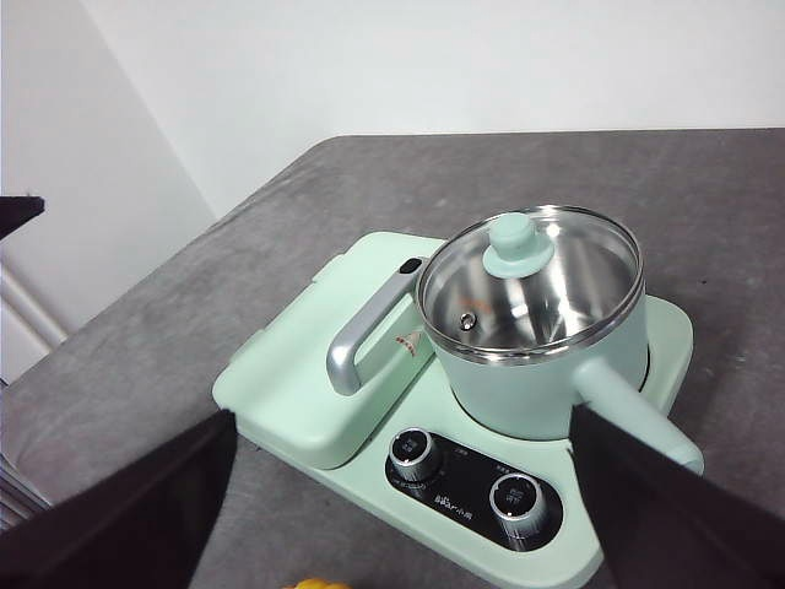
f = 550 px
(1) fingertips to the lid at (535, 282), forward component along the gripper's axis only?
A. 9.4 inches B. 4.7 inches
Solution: A
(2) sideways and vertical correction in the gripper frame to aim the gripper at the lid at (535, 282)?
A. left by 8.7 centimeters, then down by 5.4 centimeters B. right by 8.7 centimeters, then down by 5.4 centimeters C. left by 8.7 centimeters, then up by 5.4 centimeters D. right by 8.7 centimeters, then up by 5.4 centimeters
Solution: B
